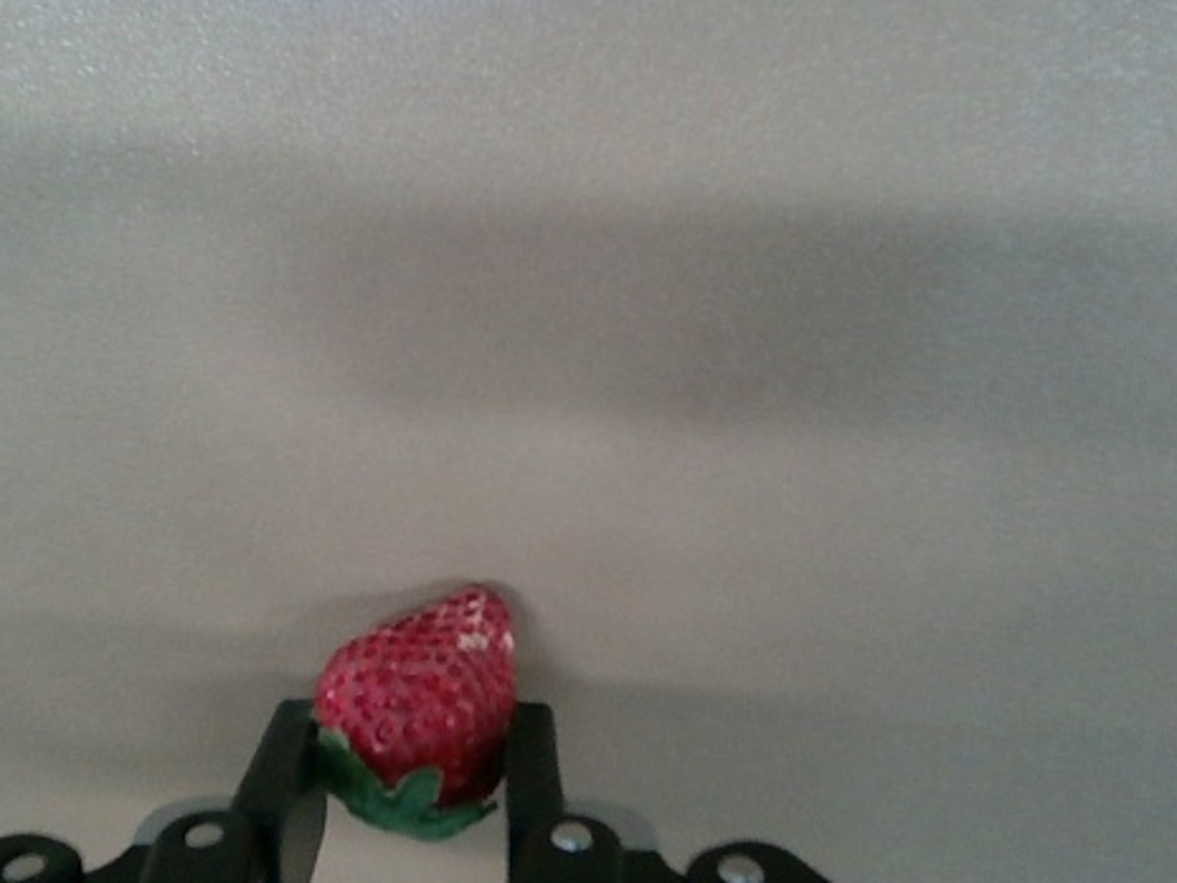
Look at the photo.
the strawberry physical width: 29 mm
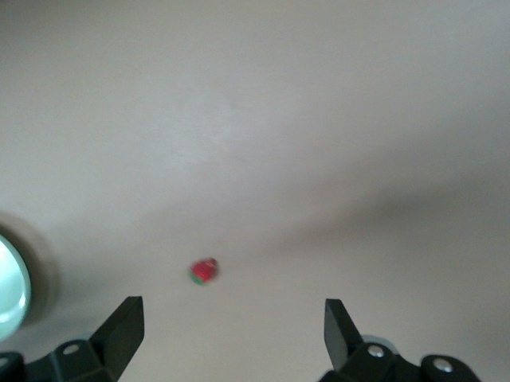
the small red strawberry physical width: 43 mm
